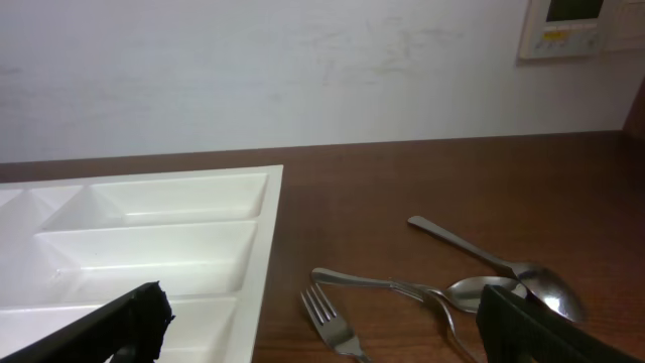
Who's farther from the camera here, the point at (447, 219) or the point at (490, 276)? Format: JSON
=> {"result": "point at (447, 219)"}
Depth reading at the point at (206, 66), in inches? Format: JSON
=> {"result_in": 22.3}
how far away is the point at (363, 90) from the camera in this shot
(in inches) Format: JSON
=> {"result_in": 23.1}
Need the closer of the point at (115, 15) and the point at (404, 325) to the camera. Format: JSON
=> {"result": "point at (404, 325)"}
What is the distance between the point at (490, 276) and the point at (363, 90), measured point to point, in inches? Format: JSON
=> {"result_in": 15.0}
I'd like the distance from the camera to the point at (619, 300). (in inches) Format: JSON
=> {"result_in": 11.3}
